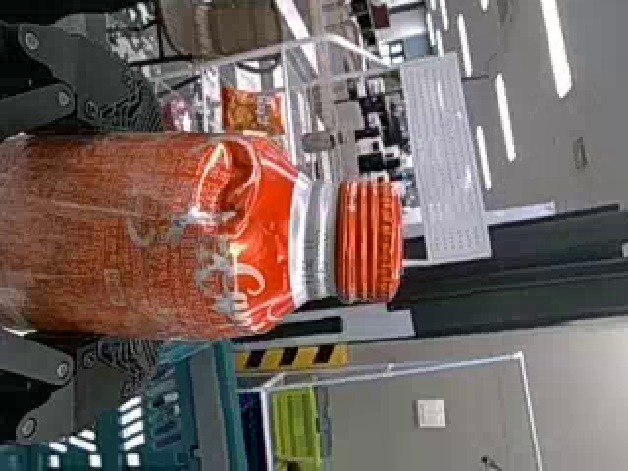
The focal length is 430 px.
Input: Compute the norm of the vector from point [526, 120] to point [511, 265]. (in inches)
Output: 178.9
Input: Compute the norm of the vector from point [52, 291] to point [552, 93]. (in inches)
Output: 198.4
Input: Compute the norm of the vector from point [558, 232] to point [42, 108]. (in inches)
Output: 58.3
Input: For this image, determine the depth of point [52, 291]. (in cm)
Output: 12.8
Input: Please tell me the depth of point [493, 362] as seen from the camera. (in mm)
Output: 1960
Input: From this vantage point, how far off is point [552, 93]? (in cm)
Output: 424.6
